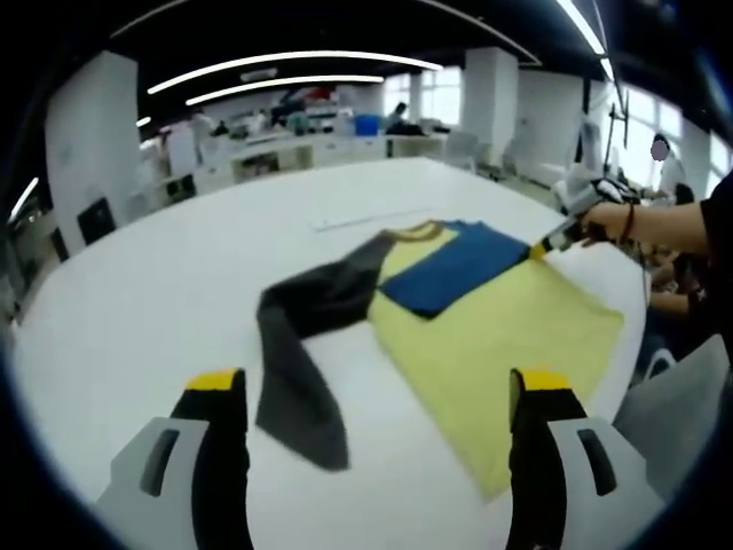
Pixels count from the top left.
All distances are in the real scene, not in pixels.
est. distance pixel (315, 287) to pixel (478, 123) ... 4.68m
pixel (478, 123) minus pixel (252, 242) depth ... 3.14m
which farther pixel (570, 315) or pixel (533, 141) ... Pixel (533, 141)
